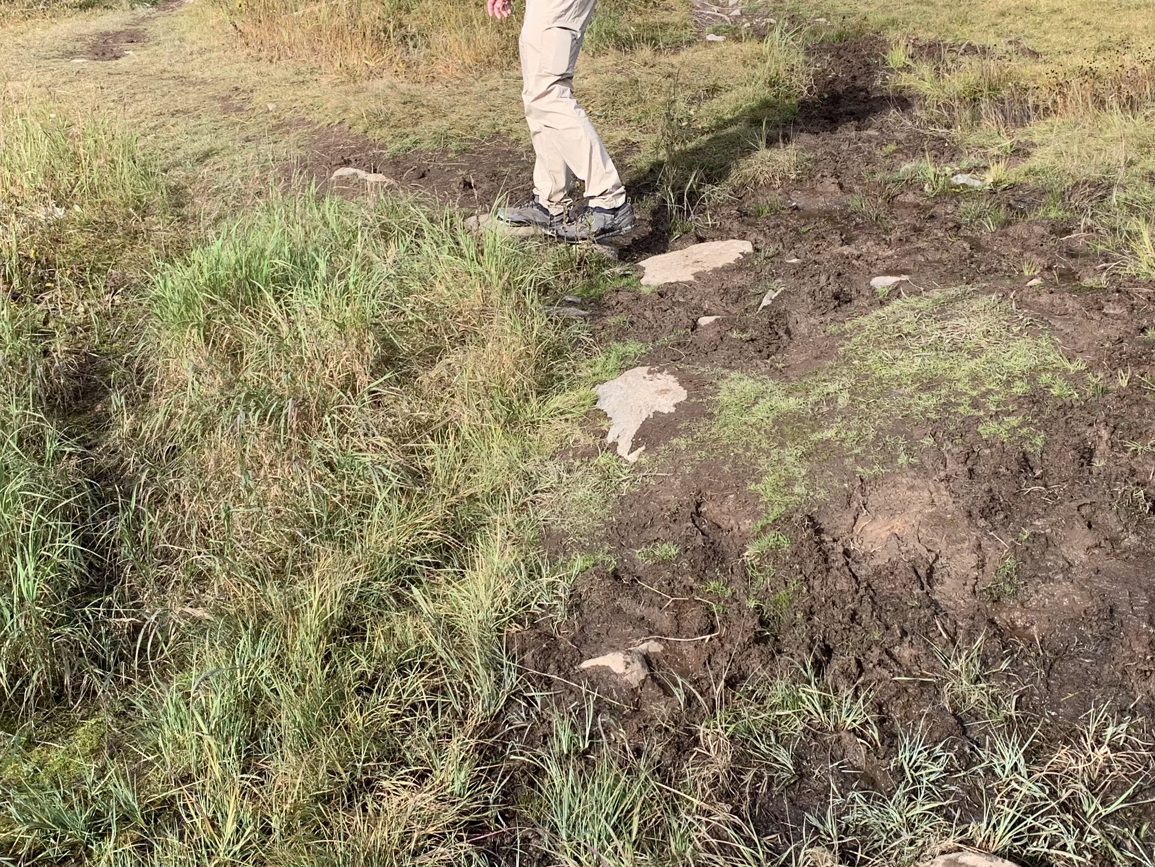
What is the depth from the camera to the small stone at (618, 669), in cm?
320.7
